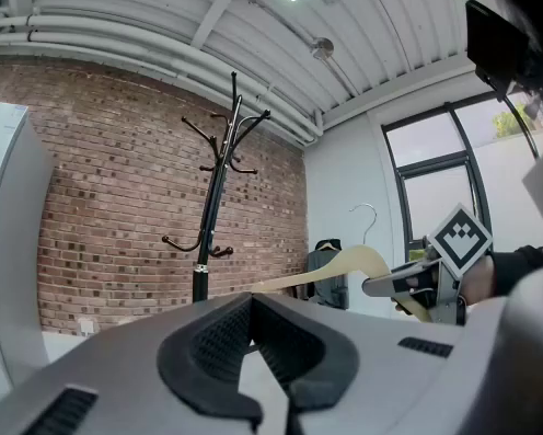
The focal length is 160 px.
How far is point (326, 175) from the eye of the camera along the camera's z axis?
2208 millimetres

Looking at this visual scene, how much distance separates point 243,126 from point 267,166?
1.778ft

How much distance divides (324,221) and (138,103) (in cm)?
237.1

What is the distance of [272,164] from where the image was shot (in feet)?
6.517

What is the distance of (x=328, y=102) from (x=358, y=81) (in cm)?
49.0

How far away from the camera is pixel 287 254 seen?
1.950 metres

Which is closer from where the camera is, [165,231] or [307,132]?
[165,231]

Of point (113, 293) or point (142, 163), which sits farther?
point (142, 163)

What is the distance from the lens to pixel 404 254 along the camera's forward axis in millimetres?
1428

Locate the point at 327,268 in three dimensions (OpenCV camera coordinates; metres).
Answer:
(0.103, 0.093, 0.290)

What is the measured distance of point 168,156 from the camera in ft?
3.674

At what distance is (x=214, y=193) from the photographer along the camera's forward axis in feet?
1.755

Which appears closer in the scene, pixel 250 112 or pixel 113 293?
pixel 113 293

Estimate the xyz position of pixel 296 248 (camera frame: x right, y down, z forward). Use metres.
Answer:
(0.315, 0.388, 2.079)

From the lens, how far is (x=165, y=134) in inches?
43.96

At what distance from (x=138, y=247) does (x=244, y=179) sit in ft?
3.761

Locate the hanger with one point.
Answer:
[331,267]

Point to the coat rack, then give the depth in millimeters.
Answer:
(215, 212), 525 millimeters

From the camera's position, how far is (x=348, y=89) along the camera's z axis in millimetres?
1766
